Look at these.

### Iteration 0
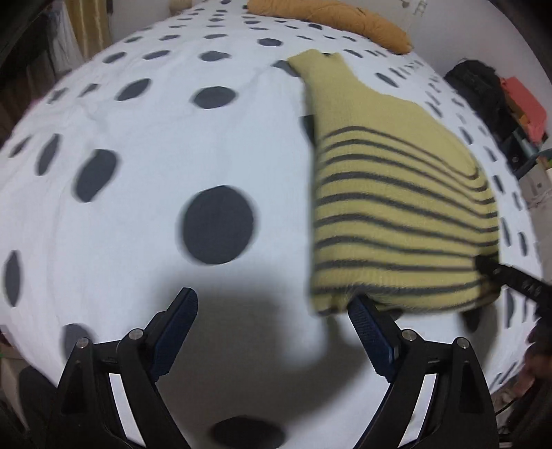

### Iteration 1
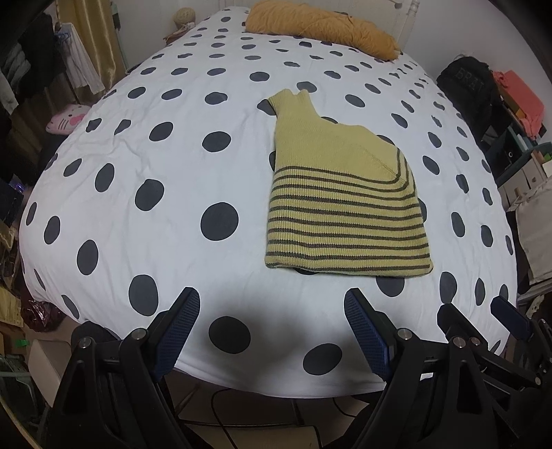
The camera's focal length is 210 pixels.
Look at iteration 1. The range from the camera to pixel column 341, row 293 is 0.283 m.
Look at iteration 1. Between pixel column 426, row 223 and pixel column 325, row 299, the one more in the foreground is pixel column 325, row 299.
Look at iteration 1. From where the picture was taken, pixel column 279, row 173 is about 0.311 m away.
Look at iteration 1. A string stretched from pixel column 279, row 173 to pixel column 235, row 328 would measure 0.231 m.
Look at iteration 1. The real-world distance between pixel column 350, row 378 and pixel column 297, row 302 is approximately 0.173 m.
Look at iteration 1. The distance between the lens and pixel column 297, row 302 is 0.277 m.
